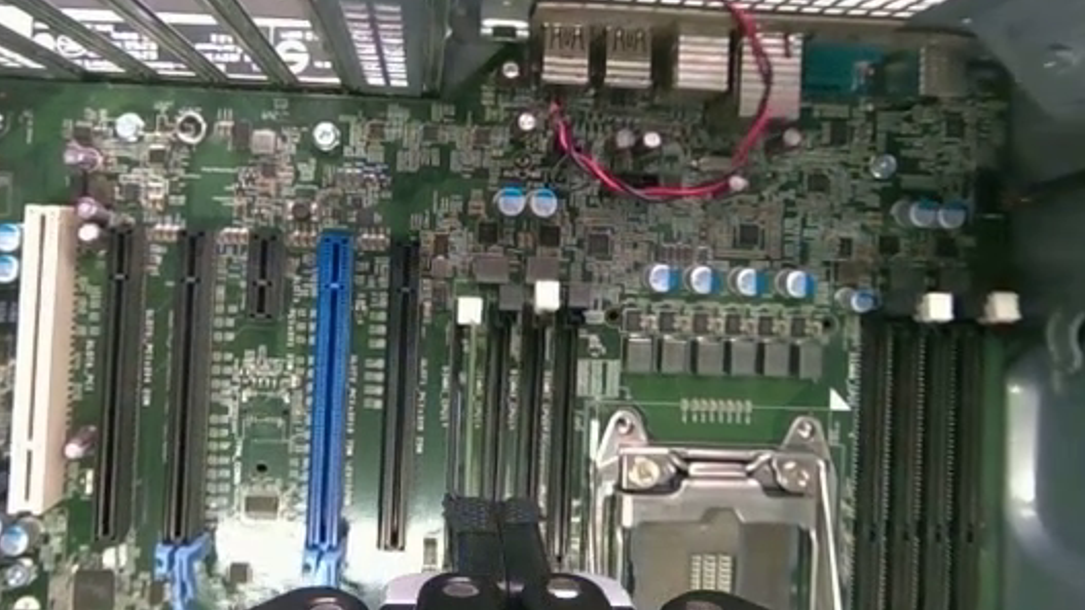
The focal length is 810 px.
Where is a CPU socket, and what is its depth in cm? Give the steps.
Pixel: (724, 508)
Edge pixels: (619, 538), (838, 527)
Apparent span = sqrt((838 - 619)^2 + (538 - 527)^2) = 219 px
True span ≈ 6.6 cm
Depth = focal length * true span / apparent span = 810 * 6.6 / 219 = 24.4 cm
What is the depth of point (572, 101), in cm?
24.6
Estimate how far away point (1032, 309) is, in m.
0.24
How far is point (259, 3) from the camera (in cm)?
15.9
